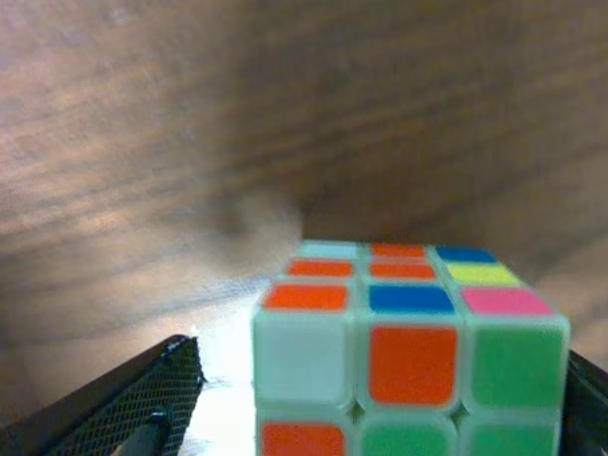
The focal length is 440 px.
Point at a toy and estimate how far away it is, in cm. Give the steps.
Position in the image: (412, 343)
Edge pixels: (254, 349), (567, 349)
Size in the image = 567 − 254 = 313 px
True size ≈ 5.4 cm
Distance from the camera = focal length × true size ÷ size in the image = 440 × 5.4 ÷ 313 = 7.6 cm
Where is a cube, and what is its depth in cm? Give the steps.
Position in the image: (406, 435)
Edge pixels: (357, 434), (456, 434)
Size in the image = 456 − 357 = 99 px
True size ≈ 1.7 cm
Distance from the camera = focal length × true size ÷ size in the image = 440 × 1.7 ÷ 99 = 7.6 cm
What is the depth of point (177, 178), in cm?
12.9
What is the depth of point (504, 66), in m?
0.12
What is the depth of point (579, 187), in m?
0.13
